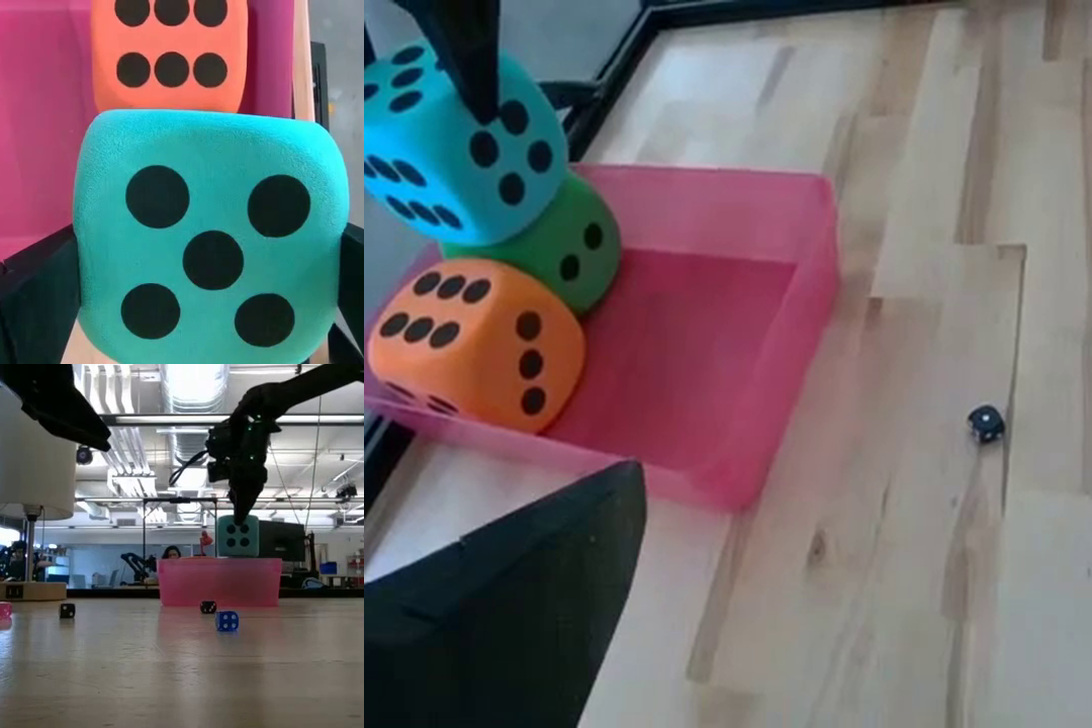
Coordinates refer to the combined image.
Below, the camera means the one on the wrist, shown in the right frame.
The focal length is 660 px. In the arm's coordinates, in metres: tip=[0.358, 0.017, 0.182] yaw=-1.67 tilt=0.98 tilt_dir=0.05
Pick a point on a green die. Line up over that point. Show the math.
Green die: pixel (572, 241)
Going straight down, the gripper lands at: (951, 688)
Error right in the image ≈ -0.197 m
Error up in the image ≈ 0.249 m
Image right, in the arm's axes = (cos(yaw), sin(yaw)) = (cos(-1.67), sin(-1.67)) = (-0.099, -0.995)
Image up, in the arm's axes = (-sin(yaw), cos(yaw)) = (0.995, -0.099)
Move = error right × image right + error up × image up = -0.197 × (-0.099, -0.995) + 0.249 × (0.995, -0.099) = (0.267, 0.171) m
Goal = tip + move = (0.358, 0.017) + (0.267, 0.171) = (0.625, 0.188) m
Length of the move = √(0.267² + 0.171²) = 0.317 m
Already lined up (within 0.02 m)? 0.317 ≥ 0.02, so no
